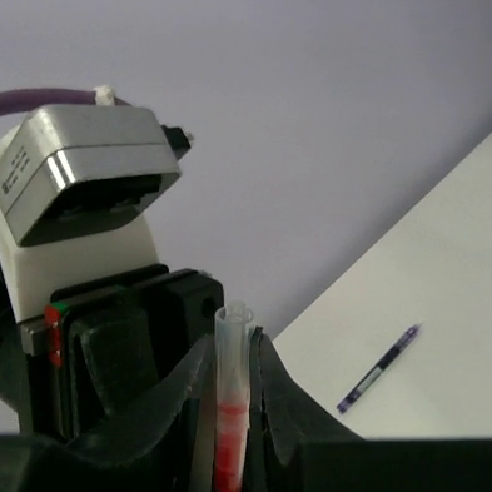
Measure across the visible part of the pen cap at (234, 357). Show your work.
Actual size ≈ 3.1 cm
Opposite edges: (234, 302), (234, 404)
Size in pixels = 404 − 302 = 102 px
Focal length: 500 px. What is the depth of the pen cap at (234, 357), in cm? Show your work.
Distance = focal length × actual size / size in pixels = 500 × 3.1 / 102 = 15.2 cm
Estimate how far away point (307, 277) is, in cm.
67.2
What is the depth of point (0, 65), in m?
0.498
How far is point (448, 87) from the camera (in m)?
0.613
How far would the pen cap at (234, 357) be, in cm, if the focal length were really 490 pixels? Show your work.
Distance = focal length × actual size / size in pixels = 490 × 3.1 / 102 = 14.9 cm
